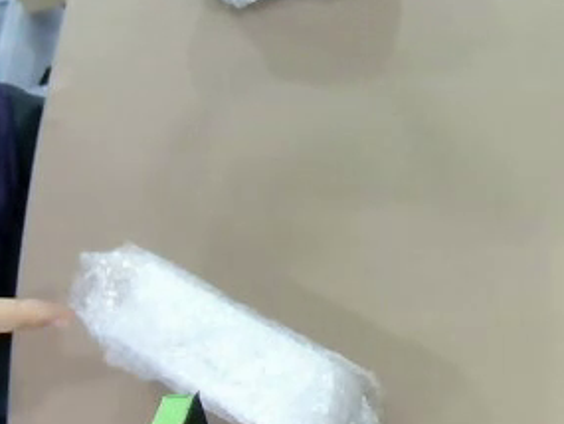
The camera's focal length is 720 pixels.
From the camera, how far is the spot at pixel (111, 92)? 0.552 m
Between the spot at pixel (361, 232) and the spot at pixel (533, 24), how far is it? 0.196 m
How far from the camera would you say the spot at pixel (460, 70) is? 0.481 m
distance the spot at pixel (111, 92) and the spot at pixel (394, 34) 0.223 m
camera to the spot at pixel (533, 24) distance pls 0.479 m
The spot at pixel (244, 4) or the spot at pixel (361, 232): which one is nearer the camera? the spot at pixel (361, 232)
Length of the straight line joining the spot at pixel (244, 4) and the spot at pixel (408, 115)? 0.167 m
